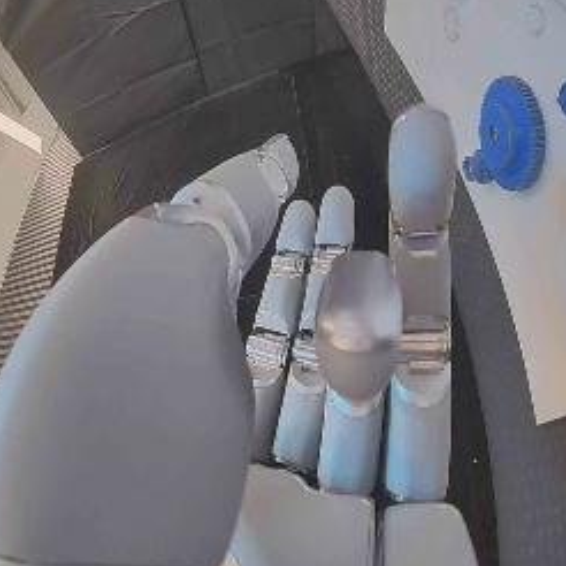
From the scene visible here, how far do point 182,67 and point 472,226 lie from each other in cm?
119.5

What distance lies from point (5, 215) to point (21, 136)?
38.5 cm

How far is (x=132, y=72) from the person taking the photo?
3.463ft

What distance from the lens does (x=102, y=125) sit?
1182 mm

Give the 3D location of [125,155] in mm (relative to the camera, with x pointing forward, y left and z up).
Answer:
(1170, 657, 446)

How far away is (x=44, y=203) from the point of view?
1170 millimetres

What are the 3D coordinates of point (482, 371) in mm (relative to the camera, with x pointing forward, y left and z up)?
(290, -207, -70)

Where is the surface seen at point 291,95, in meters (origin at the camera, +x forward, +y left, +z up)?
(1.082, -0.047, 0.549)

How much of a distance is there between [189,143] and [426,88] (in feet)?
3.230

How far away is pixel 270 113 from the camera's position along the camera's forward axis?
106.3 cm

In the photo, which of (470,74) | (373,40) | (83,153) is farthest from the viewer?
(83,153)

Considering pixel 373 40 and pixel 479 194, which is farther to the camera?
pixel 373 40

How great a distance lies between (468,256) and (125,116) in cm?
137.2

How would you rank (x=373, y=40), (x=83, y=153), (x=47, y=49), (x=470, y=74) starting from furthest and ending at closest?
(x=83, y=153)
(x=47, y=49)
(x=373, y=40)
(x=470, y=74)

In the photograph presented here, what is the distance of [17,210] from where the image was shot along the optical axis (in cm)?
121.8

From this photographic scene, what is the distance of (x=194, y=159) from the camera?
3.463ft

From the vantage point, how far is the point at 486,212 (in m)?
0.240

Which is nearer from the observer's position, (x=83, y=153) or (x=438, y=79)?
(x=438, y=79)

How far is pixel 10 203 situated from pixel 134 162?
0.885 m

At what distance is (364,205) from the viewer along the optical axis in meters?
0.847

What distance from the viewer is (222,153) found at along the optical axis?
3.375 feet

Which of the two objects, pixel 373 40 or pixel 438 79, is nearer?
pixel 438 79

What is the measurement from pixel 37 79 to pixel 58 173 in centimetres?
41.6
